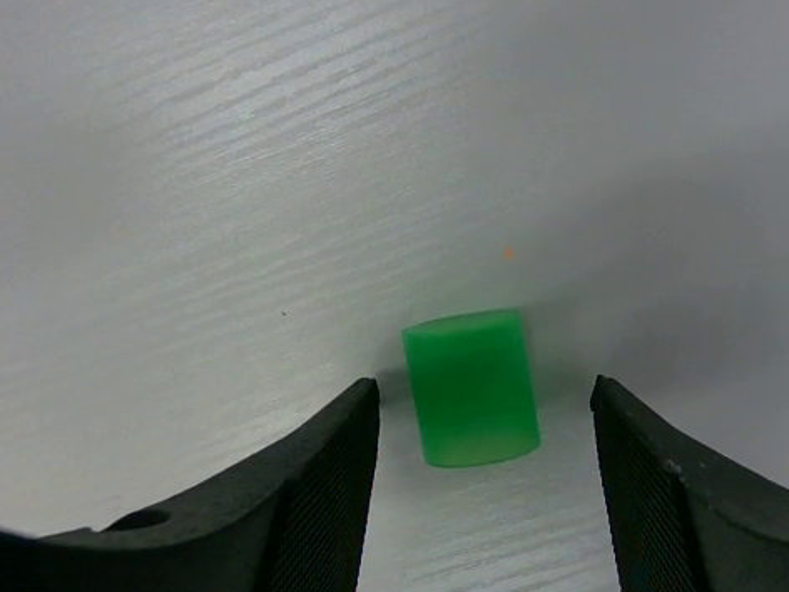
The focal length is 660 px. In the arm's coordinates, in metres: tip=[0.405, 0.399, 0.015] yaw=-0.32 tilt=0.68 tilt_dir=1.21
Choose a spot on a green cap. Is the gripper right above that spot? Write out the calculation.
Green cap: at (470, 388)
Spot straight below the gripper: (483, 399)
Error right in the picture ≈ -0.003 m
Error up in the picture ≈ 0.005 m
Picture right, in the arm's axes = (cos(yaw), sin(yaw)) = (cos(-0.32), sin(-0.32)) = (0.949, -0.315)
Picture up, in the arm's axes = (-sin(yaw), cos(yaw)) = (0.315, 0.949)
Move = error right * picture right + error up * picture up = -0.003 * (0.949, -0.315) + 0.005 * (0.315, 0.949) = (-0.001, 0.006) m
Target = tip + move = (0.405, 0.399) + (-0.001, 0.006) = (0.404, 0.405) m
Distance to move = sqrt((-0.001)^2 + 0.006^2) = 0.006 m
Lined up (within 0.02 m)? 0.006 < 0.02, so yes
